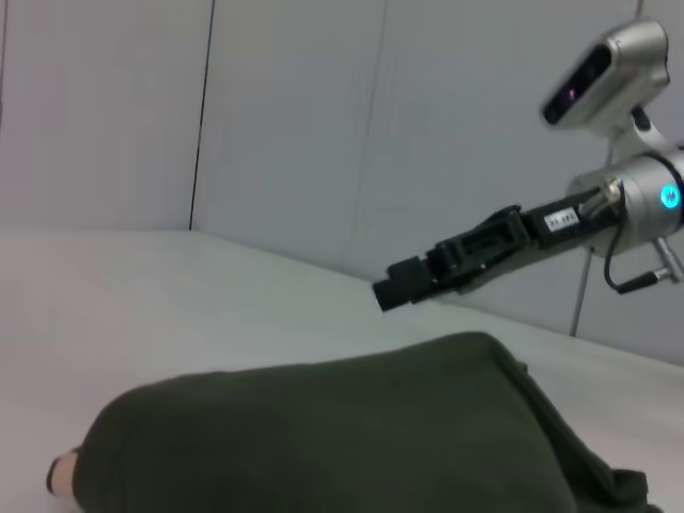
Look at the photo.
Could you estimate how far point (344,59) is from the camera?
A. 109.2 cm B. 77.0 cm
A
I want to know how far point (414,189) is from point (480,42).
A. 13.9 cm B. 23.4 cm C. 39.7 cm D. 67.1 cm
B
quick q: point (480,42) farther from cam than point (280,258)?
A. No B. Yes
A
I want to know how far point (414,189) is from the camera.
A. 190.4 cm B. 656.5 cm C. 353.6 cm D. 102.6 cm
D
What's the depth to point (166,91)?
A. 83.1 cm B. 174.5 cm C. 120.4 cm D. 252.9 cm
C
